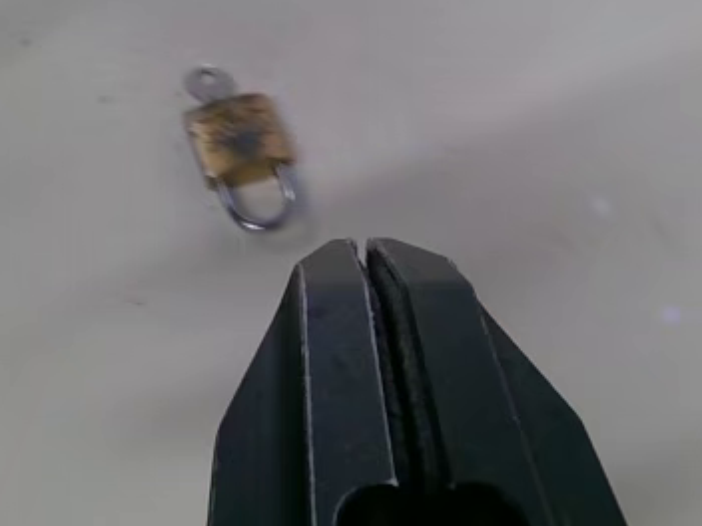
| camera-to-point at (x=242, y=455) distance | 66 mm |
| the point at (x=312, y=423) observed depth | 66 mm |
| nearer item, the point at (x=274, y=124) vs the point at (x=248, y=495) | The point at (x=248, y=495) |
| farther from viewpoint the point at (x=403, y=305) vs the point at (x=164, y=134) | The point at (x=164, y=134) |
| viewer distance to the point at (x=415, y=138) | 227 mm |
